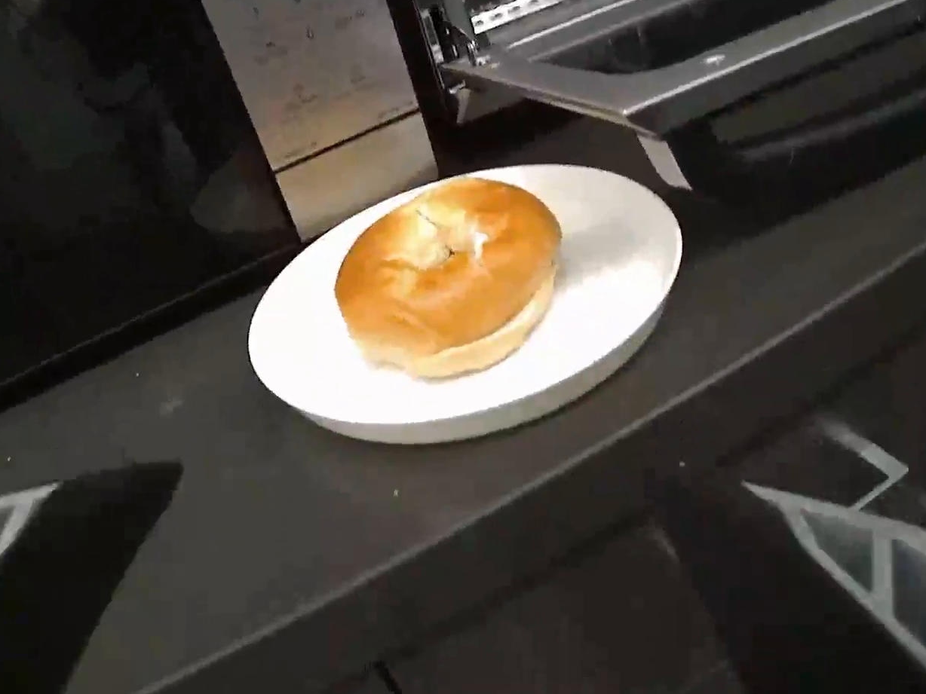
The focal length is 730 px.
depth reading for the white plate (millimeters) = 299
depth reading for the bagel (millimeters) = 264
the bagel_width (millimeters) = 93
